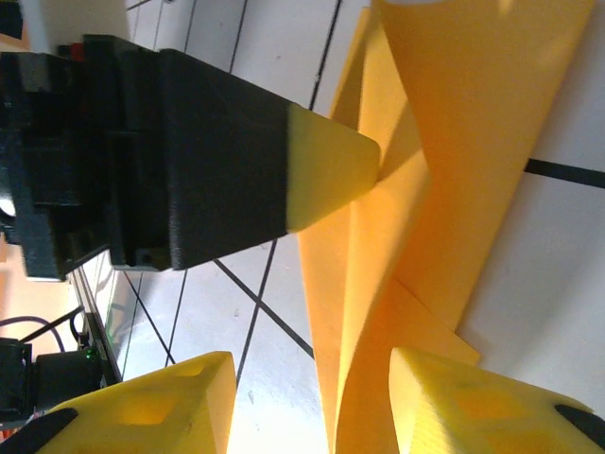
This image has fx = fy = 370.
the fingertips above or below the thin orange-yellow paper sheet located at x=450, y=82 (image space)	below
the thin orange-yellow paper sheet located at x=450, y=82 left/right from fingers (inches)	1.9 right
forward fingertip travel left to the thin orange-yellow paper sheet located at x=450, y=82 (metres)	0.068
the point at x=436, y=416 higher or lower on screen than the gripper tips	lower
